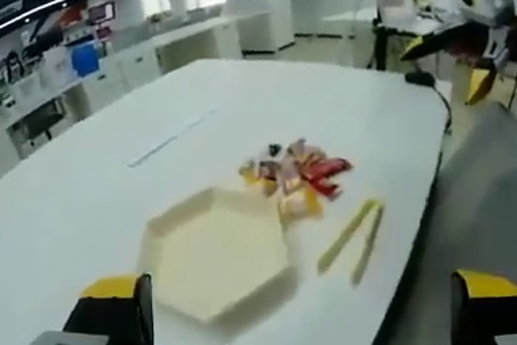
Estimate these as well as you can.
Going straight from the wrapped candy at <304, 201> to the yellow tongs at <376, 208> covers 10.7 cm.
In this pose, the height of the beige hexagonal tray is 2.4 cm.
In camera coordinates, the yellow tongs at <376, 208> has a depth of 40.8 cm.
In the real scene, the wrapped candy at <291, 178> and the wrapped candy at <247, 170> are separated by 9.7 cm, point to point.
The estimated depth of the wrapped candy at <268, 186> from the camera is 45.5 cm.
